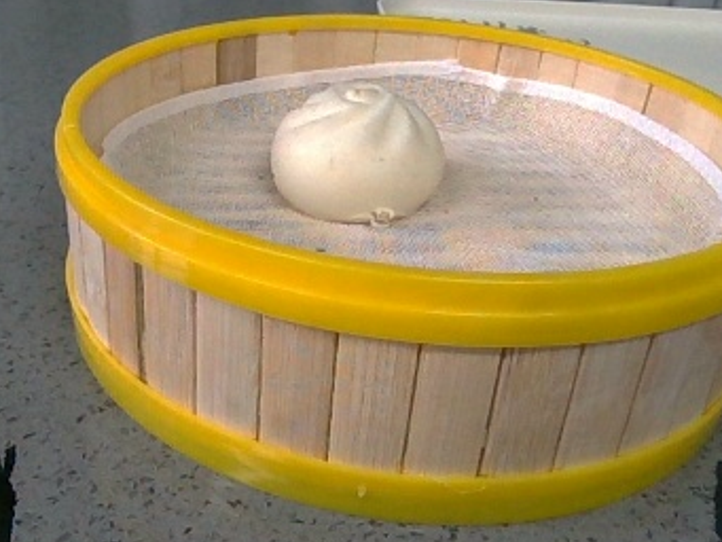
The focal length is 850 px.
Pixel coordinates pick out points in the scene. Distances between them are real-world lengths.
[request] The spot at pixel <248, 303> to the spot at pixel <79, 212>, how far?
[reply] About 6.2 centimetres.
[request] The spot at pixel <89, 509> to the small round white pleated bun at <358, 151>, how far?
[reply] About 13.8 centimetres.
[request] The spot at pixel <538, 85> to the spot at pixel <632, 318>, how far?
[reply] About 19.3 centimetres.
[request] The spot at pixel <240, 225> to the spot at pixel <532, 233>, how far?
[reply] About 9.6 centimetres.
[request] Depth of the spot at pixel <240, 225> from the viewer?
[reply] About 27.0 centimetres.
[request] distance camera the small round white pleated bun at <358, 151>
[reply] About 27.3 centimetres.
